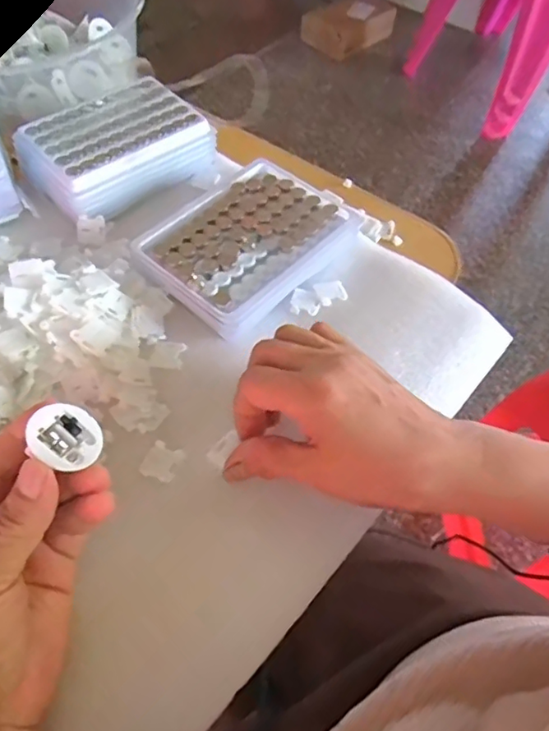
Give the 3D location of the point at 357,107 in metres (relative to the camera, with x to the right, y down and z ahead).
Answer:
(0.278, -0.871, 1.886)

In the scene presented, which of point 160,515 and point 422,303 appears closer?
point 160,515

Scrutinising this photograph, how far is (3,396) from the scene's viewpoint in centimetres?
31.9

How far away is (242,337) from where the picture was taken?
0.350 metres

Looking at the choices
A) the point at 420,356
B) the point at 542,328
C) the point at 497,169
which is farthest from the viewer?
the point at 497,169

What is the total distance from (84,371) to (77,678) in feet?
0.529

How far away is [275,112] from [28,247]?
5.389 ft

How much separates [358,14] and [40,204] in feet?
6.892

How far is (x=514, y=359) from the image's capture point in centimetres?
125.3

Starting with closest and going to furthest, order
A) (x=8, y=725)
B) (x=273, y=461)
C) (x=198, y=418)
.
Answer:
(x=8, y=725) < (x=273, y=461) < (x=198, y=418)

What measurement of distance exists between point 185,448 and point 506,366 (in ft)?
3.559

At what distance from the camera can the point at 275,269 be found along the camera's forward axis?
1.206 ft

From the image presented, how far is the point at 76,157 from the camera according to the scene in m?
0.410

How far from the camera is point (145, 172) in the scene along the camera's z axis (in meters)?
0.422

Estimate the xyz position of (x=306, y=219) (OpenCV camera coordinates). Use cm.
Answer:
(2.3, -10.1, 38.8)

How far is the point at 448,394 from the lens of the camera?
360 millimetres

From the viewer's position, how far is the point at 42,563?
256mm

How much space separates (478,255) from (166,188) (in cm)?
119.5

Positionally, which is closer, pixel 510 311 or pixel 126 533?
pixel 126 533

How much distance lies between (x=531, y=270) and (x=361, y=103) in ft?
2.859

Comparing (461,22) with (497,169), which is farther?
(461,22)

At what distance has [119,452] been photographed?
319 mm

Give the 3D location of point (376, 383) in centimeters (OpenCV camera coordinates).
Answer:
(5.1, 0.9, 28.1)
